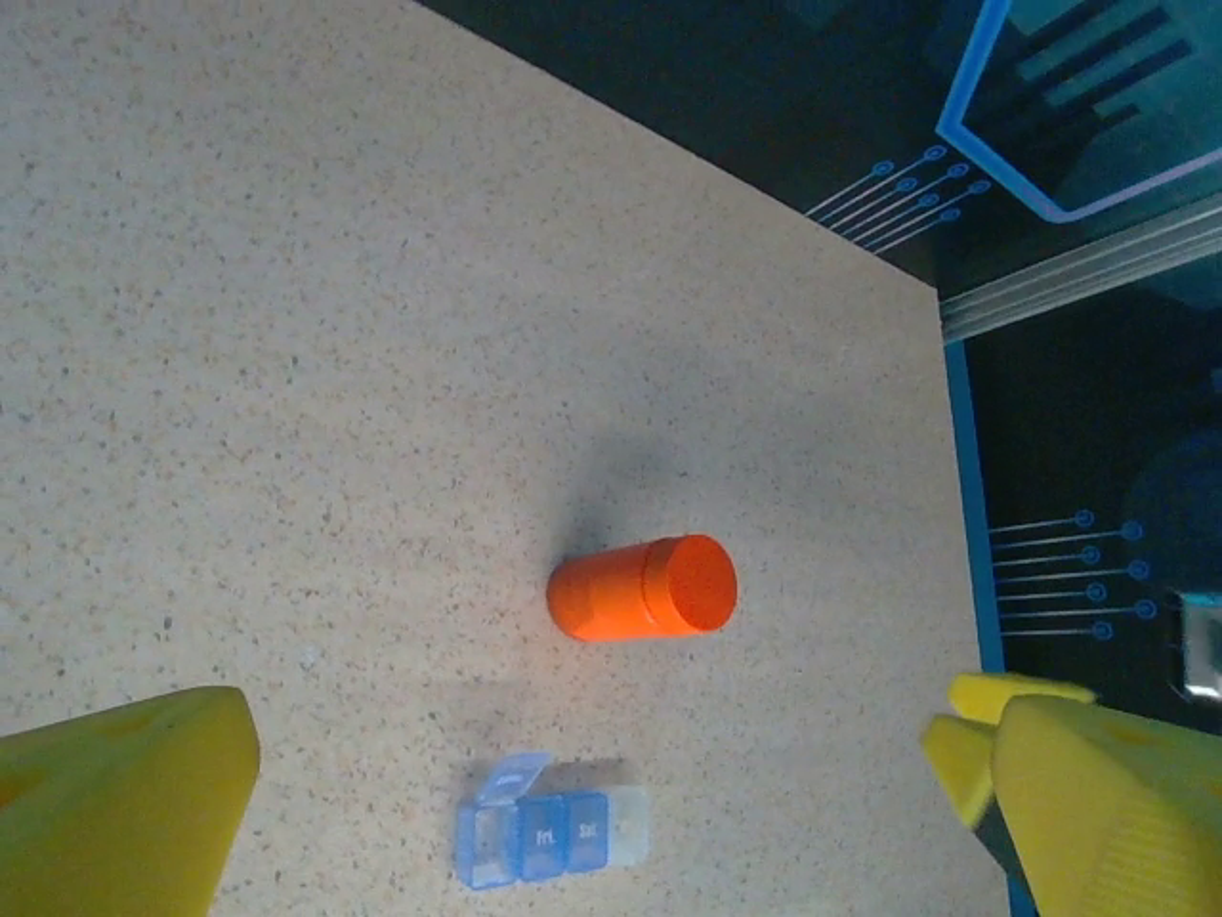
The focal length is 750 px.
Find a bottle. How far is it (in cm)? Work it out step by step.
Position in the image: (644, 587)
Endpoints: (635, 545), (647, 636)
Span in pixels = √((647 - 635)² + (636 - 545)²) = 92 px
True span ≈ 4.8 cm
Depth = focal length × true span / span in pixels = 750 × 4.8 / 92 = 39.1 cm
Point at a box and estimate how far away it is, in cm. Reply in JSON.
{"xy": [550, 830], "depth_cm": 39.6}
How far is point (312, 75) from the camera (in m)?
0.43
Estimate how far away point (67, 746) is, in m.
0.07
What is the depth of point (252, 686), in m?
0.34
